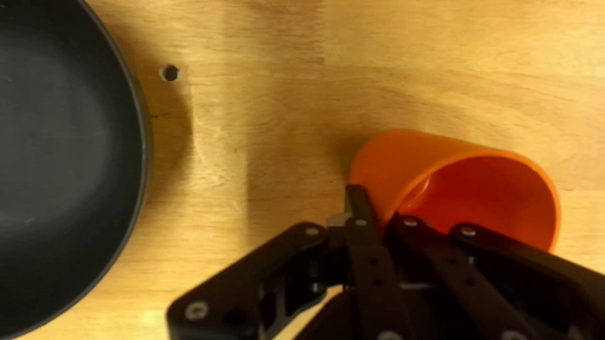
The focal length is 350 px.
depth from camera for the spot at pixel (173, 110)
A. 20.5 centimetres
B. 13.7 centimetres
A
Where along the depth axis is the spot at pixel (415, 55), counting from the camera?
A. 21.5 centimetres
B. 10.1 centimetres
A
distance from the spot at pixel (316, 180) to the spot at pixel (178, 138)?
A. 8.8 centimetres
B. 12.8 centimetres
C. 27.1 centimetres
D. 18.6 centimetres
A
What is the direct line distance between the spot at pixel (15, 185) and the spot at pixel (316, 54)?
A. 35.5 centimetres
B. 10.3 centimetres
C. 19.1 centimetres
C
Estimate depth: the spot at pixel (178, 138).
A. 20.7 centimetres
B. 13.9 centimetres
A
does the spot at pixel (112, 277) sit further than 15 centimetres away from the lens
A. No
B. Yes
B
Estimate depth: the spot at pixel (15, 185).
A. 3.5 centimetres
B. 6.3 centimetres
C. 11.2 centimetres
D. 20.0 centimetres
D
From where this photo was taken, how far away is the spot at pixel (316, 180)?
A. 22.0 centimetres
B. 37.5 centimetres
A
